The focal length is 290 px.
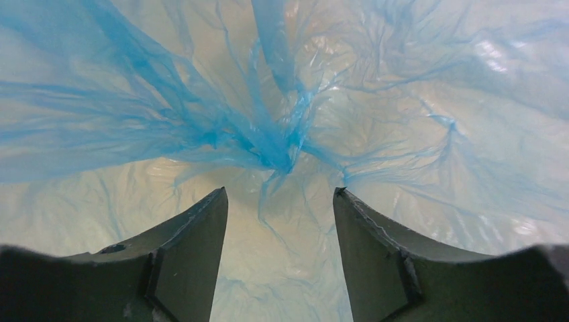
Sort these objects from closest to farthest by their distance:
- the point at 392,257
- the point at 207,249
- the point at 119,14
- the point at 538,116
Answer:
1. the point at 392,257
2. the point at 207,249
3. the point at 119,14
4. the point at 538,116

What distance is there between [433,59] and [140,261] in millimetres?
336

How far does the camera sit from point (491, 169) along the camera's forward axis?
12.47 inches

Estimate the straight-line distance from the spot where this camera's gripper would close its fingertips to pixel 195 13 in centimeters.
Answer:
21.4

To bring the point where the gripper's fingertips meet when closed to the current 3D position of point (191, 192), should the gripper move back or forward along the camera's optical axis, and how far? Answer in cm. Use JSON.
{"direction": "forward", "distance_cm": 14.8}

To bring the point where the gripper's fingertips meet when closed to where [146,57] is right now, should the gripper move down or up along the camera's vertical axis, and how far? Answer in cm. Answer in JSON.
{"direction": "up", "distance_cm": 11.4}

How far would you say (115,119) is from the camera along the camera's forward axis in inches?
11.01

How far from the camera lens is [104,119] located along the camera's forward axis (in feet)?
0.912

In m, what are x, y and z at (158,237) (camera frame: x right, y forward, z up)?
(-0.036, 0.084, -0.022)

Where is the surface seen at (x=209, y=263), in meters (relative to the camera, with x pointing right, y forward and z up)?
(-0.028, 0.112, -0.039)

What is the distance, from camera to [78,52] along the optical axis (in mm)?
262

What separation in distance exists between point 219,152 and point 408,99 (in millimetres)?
212

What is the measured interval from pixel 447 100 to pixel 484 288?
1.083ft

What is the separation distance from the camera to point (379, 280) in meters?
0.079

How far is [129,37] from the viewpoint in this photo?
0.861 feet

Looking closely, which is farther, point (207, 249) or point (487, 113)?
point (487, 113)

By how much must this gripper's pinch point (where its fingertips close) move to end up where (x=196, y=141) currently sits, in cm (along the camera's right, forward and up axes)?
(-8.4, 13.8, 3.7)

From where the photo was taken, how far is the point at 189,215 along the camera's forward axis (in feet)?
0.341

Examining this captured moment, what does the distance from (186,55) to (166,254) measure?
9.71 inches

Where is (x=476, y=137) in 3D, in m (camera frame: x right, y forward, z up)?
(0.215, 0.321, 0.027)

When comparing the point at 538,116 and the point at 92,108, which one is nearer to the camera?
the point at 92,108

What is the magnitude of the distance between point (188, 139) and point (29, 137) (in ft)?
0.472

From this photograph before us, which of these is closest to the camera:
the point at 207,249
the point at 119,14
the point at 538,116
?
the point at 207,249

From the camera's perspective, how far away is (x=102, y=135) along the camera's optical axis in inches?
11.10

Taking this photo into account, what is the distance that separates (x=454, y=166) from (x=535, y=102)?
0.352 feet

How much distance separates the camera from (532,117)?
315 mm

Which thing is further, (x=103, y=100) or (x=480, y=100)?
(x=480, y=100)
